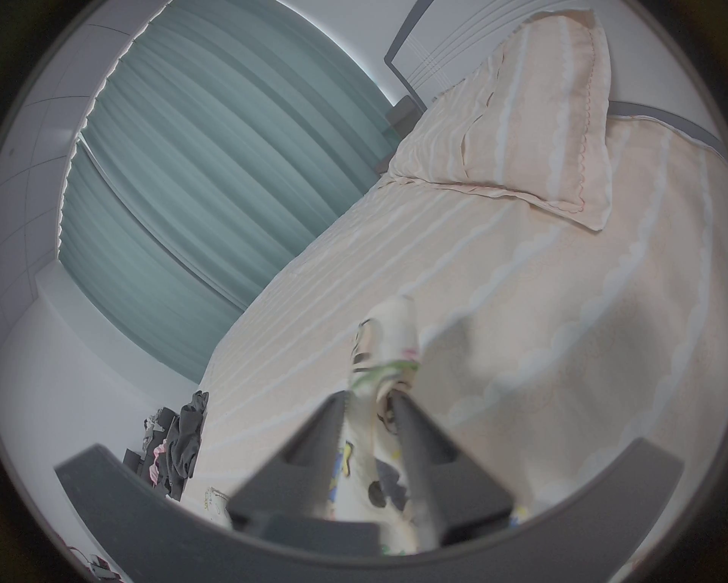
From the camera, how far is pixel x=252, y=197? (Unit: inches) Leave out the unit.
41.4
From the camera, how far is pixel x=516, y=433? (Unit: inches) Leave out the unit.
3.2
From the camera, how far is pixel x=186, y=254? (Unit: inches) Leave out the unit.
43.5
From the camera, how far is pixel x=431, y=183? (Unit: inches) Leave out the unit.
15.4
From the camera, how far is pixel x=294, y=139? (Unit: inches) Leave out the unit.
36.8
